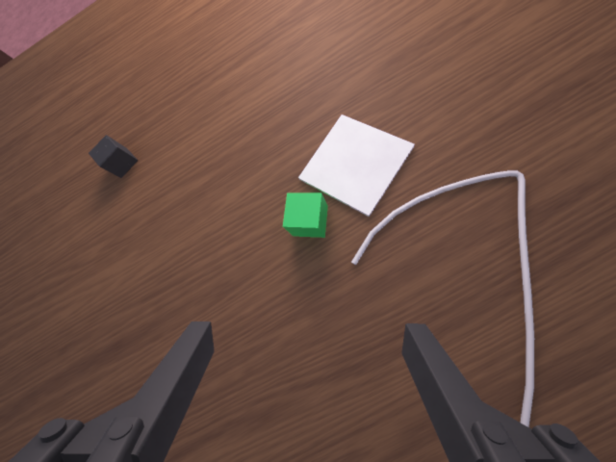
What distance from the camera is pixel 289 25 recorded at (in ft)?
1.30

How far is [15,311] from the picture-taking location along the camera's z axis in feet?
1.22

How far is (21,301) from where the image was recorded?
0.37 metres

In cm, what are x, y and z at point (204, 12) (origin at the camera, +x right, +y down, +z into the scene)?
(-16.7, -35.1, 45.1)

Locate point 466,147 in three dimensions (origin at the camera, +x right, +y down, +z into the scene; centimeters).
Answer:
(16.2, -8.5, 28.6)

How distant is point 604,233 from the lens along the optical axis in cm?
23.7

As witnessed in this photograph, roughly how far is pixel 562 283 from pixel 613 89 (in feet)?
0.65

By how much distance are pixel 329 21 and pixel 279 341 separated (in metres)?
0.41

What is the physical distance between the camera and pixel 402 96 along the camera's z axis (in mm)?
321

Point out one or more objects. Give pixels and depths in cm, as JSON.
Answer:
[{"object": "tile", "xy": [356, 164], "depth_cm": 30.6}, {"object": "cube", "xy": [305, 215], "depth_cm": 27.0}]

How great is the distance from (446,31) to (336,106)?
0.15m

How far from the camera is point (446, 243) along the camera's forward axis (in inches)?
10.45

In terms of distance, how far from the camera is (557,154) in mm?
264

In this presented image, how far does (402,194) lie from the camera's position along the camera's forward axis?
0.947ft

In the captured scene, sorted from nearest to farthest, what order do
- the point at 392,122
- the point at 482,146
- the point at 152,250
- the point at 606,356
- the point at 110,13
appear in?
1. the point at 606,356
2. the point at 482,146
3. the point at 392,122
4. the point at 152,250
5. the point at 110,13

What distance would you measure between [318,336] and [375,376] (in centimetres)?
6.1

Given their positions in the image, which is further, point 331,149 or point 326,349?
point 331,149

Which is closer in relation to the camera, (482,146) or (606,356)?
(606,356)
